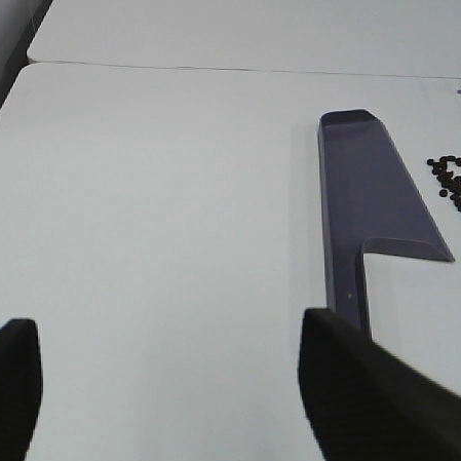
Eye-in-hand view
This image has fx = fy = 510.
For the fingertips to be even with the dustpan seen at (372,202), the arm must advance 0.358 m.
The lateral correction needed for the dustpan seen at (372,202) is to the right.
